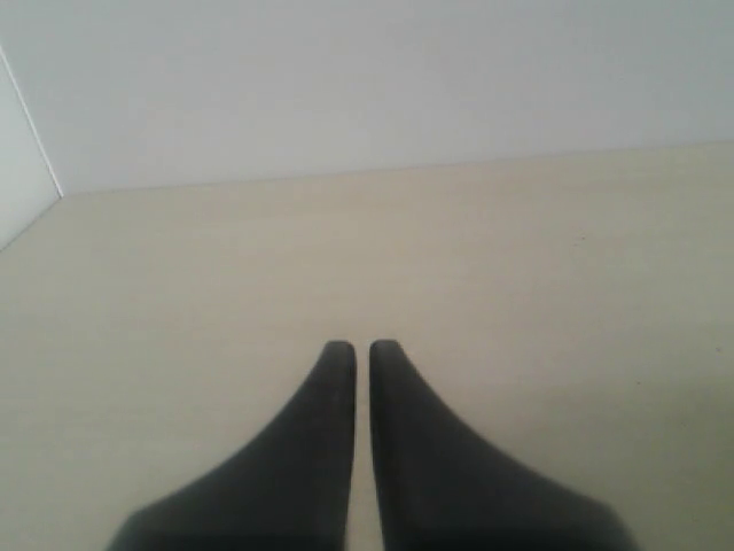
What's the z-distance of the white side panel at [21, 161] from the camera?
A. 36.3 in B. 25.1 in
B.
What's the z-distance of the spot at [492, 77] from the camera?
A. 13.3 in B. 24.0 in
B.
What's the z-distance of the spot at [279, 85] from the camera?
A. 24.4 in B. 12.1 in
A.
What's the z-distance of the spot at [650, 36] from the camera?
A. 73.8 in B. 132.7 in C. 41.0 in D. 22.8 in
D.
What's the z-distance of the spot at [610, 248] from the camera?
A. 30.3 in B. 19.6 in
B.
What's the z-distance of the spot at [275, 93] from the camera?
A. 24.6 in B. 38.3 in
A.
